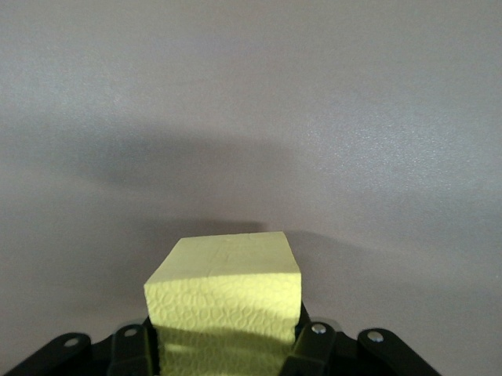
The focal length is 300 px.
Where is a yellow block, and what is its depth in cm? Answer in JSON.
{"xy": [223, 294], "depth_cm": 11.7}
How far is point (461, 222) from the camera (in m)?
0.19
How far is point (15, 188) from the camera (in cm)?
20.8
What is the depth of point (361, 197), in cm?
19.5
